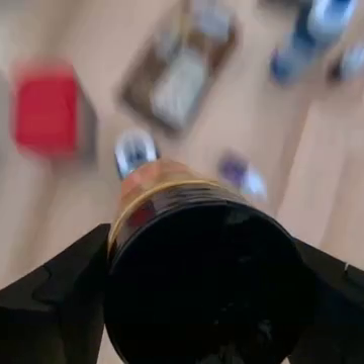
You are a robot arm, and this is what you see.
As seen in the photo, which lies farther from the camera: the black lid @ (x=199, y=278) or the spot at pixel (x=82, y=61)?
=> The spot at pixel (x=82, y=61)
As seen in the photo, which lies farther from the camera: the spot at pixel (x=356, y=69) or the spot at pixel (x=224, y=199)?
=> The spot at pixel (x=356, y=69)
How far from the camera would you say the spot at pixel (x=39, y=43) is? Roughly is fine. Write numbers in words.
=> Three hundred twenty-six millimetres
